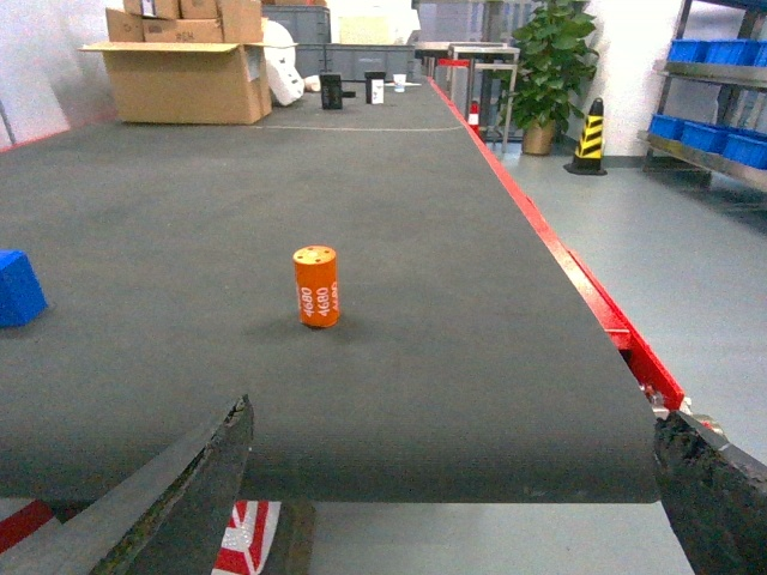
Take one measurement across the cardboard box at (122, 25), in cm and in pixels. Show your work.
Physical size ≈ 11.4 cm
Opposite edges: (107, 25), (142, 25)
Size in the image = 142 − 107 = 35 px
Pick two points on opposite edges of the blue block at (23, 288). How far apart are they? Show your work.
Physical size ≈ 8.0 cm
Opposite edges: (23, 253), (23, 325)
Size in the image = 325 − 253 = 72 px
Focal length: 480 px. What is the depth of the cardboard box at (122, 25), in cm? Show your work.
Distance from the camera = focal length × physical size ÷ size in the image = 480 × 11.4 ÷ 35 = 156.3 cm
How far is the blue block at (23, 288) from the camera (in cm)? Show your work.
Distance from the camera = focal length × physical size ÷ size in the image = 480 × 8.0 ÷ 72 = 53.3 cm
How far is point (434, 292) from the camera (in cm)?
60.6
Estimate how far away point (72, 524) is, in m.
0.067
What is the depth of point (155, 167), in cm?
113.4
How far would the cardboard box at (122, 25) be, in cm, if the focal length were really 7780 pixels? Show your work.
Distance from the camera = focal length × physical size ÷ size in the image = 7780 × 11.4 ÷ 35 = 2534.1 cm
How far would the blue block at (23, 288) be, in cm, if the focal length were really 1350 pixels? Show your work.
Distance from the camera = focal length × physical size ÷ size in the image = 1350 × 8.0 ÷ 72 = 150.0 cm
